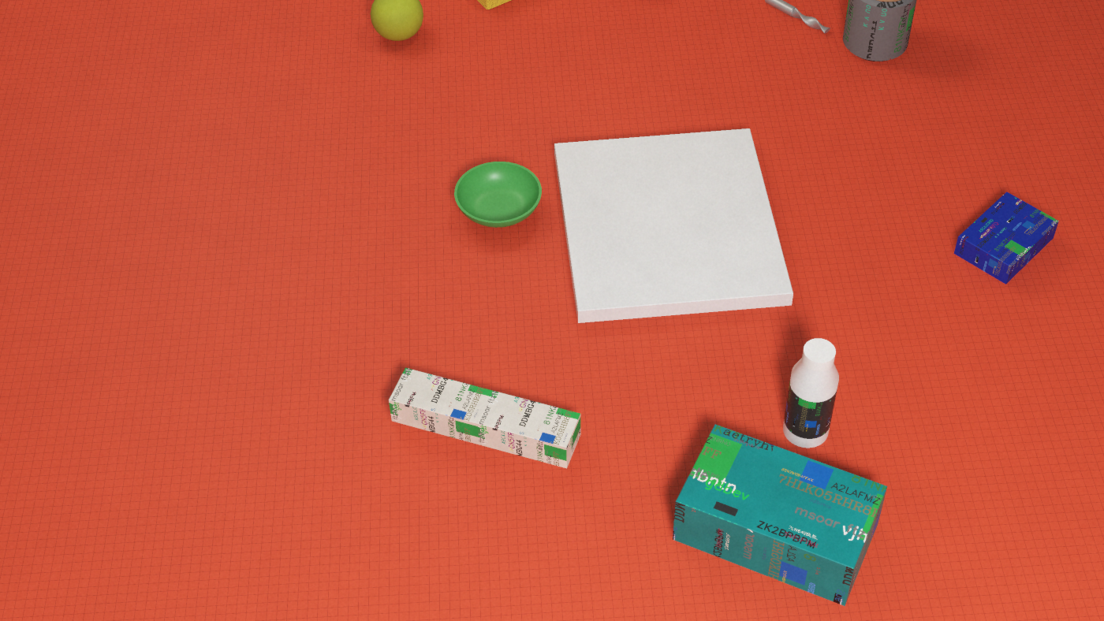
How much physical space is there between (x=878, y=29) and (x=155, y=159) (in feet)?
2.862

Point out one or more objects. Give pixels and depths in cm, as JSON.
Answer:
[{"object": "box", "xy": [486, 417], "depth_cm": 153.0}]

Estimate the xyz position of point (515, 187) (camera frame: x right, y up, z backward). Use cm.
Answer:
(-4.2, 14.0, -178.1)

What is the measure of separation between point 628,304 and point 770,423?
0.199m

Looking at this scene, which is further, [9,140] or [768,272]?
[9,140]

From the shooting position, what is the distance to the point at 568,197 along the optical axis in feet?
5.742

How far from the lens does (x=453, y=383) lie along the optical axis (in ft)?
5.114

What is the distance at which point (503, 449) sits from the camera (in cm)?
154.4

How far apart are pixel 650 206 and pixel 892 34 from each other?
39.9 cm

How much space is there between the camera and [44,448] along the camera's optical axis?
155.9 cm

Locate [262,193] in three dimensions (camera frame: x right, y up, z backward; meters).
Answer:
(-0.331, 0.134, -1.792)

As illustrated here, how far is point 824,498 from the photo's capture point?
142.7 cm

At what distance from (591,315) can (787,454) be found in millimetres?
289

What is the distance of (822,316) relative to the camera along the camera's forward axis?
5.433 ft

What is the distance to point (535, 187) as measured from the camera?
5.780 ft

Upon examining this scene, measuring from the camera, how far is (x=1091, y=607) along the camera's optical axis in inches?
55.96

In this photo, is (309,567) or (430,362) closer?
(309,567)
